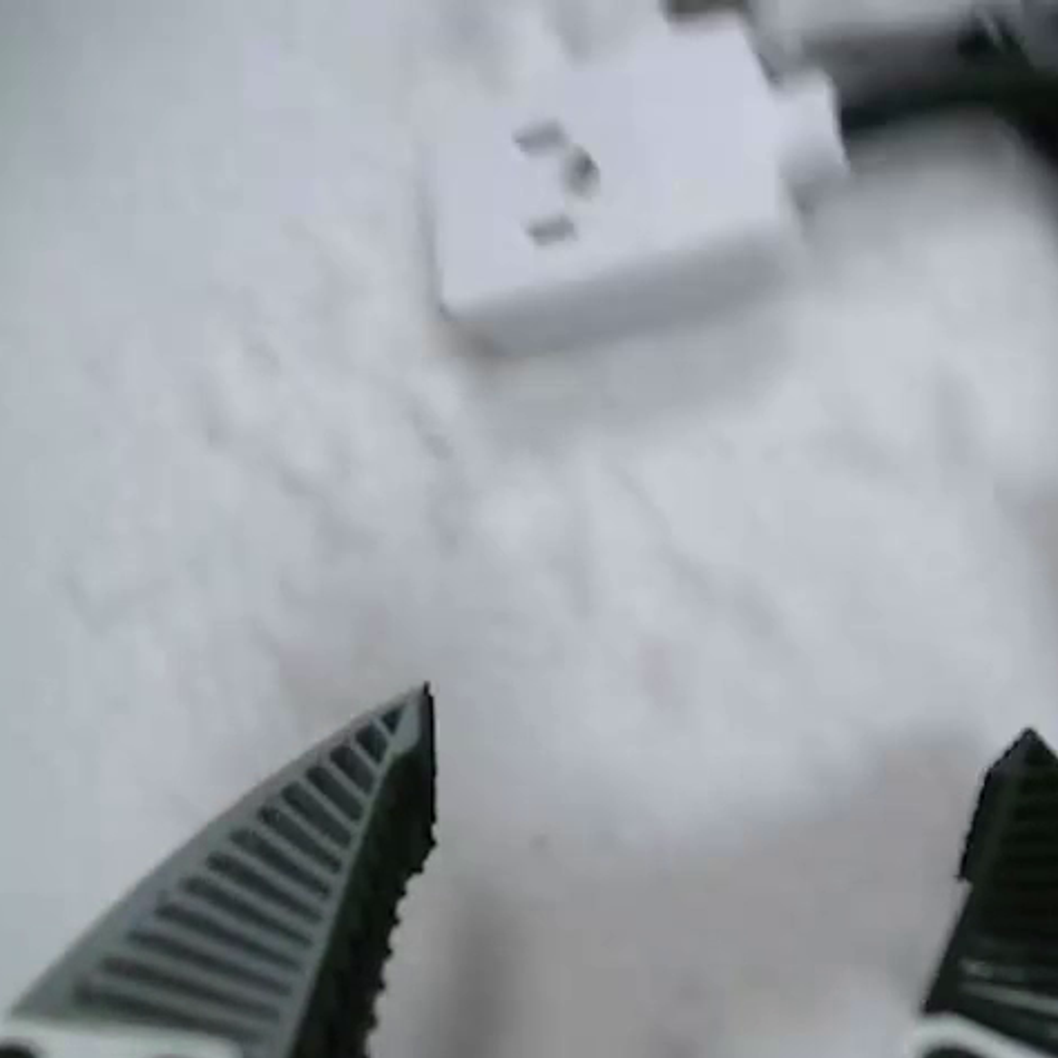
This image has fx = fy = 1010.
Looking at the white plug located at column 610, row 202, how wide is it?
3.5 cm or so.
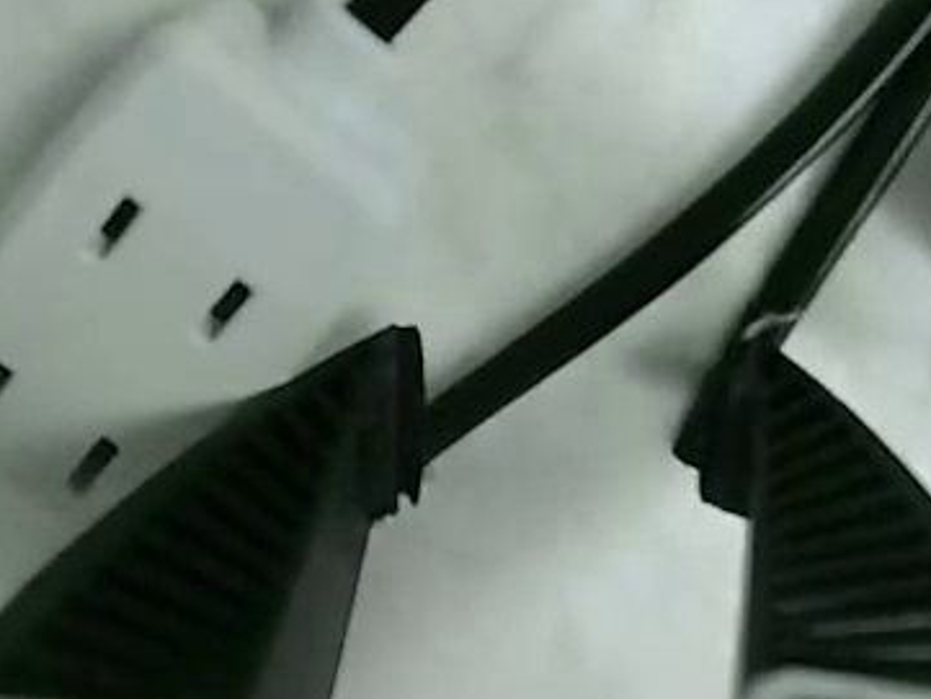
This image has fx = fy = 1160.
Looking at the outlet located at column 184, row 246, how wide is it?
3.1 cm or so.
